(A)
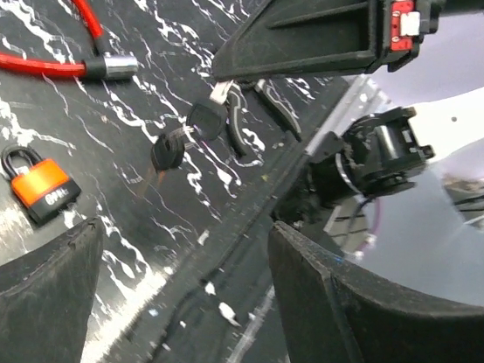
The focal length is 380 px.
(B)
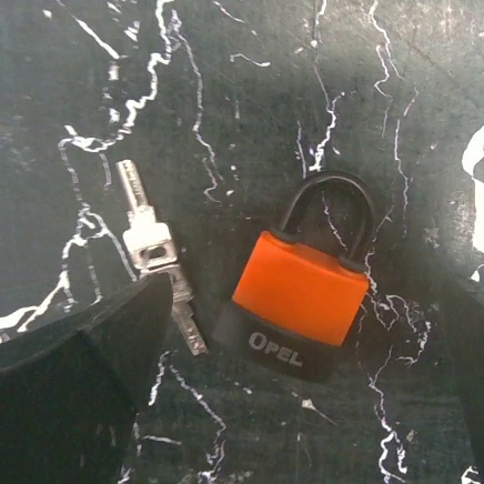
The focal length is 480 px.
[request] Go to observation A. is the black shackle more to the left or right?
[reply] left
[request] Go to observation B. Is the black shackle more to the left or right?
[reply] right
